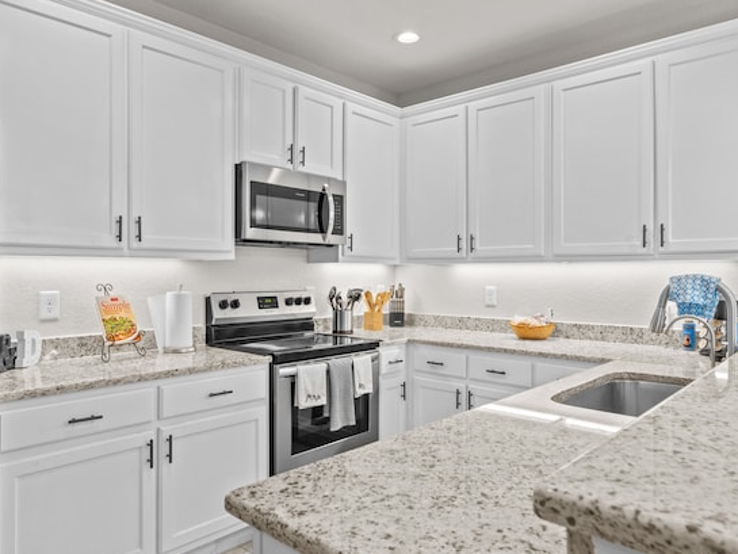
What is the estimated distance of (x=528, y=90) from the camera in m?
3.09

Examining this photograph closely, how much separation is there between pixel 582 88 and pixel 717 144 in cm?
75

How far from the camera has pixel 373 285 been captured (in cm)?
399

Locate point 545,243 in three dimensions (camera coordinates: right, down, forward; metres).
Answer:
(1.02, -0.20, 3.04)

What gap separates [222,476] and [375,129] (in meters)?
2.34

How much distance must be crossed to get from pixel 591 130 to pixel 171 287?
7.98ft

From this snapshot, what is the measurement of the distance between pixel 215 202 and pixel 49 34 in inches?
37.6

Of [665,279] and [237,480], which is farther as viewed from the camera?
[665,279]

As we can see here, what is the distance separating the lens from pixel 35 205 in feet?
6.82

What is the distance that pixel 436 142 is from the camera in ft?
11.6

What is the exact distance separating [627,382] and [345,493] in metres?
1.53

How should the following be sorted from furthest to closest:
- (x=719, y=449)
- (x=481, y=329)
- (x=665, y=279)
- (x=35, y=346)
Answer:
(x=481, y=329)
(x=665, y=279)
(x=35, y=346)
(x=719, y=449)

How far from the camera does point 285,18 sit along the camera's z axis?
9.63 ft

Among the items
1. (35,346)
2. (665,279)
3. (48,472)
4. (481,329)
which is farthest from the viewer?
(481,329)

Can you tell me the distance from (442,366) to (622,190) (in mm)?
1389

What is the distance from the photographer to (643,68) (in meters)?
2.69

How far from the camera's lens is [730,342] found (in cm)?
168

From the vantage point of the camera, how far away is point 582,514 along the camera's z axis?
1.33 feet

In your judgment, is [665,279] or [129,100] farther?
[665,279]

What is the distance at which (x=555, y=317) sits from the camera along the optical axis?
334 centimetres

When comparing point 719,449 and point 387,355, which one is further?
point 387,355

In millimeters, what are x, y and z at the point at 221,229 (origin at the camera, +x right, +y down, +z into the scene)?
(-754, -242, 2689)

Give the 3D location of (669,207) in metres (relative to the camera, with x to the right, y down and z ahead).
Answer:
(1.50, -0.34, 2.62)
